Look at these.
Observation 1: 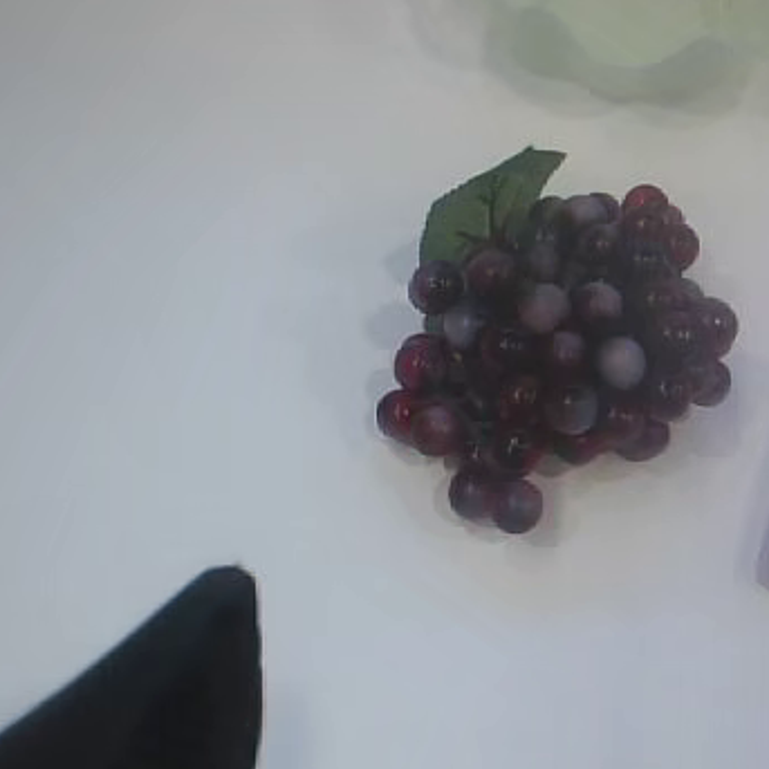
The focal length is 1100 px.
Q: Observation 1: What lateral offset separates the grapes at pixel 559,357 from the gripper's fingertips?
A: right: 1.0 cm
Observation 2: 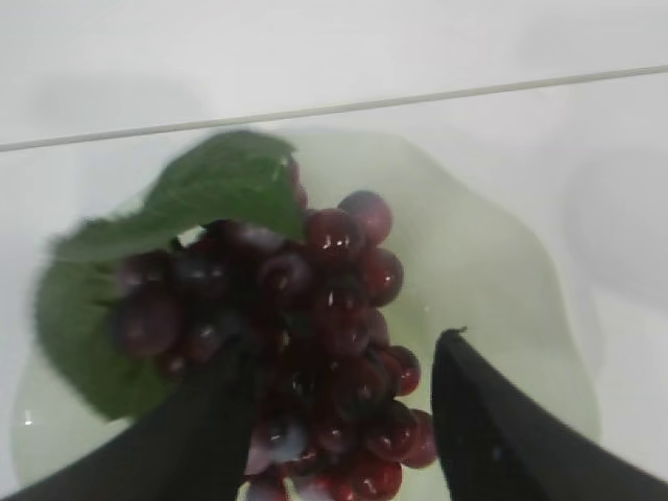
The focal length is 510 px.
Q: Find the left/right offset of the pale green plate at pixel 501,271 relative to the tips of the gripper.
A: right: 8.1 cm
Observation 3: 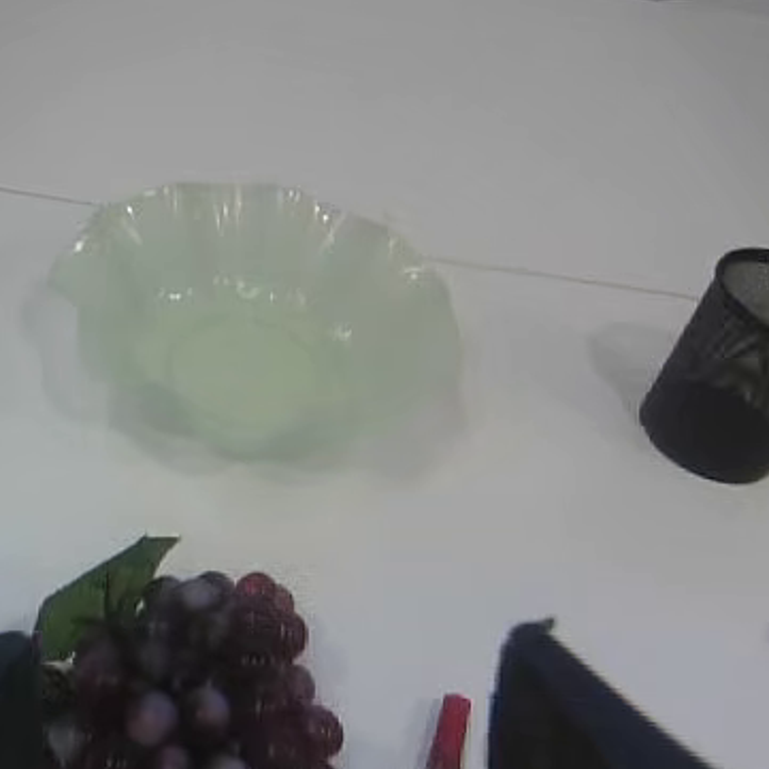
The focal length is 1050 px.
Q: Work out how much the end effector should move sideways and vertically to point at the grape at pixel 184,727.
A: left: 2.6 cm, down: 15.5 cm
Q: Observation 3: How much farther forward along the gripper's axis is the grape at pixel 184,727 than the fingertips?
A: 20.0 cm
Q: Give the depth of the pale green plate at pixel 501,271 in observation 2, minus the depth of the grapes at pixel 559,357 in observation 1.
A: -10.9 cm
